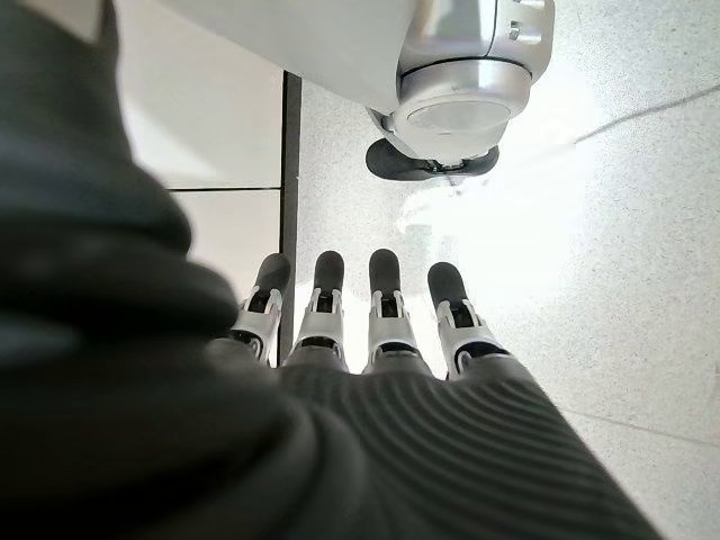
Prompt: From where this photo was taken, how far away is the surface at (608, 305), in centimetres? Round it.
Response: 50

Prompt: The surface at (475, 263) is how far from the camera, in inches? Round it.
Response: 21

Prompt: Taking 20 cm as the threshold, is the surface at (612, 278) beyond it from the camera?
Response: yes

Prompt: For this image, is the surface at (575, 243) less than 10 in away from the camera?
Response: no

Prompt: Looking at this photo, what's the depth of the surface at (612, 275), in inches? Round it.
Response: 19

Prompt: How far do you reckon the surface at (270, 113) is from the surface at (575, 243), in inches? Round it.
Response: 18

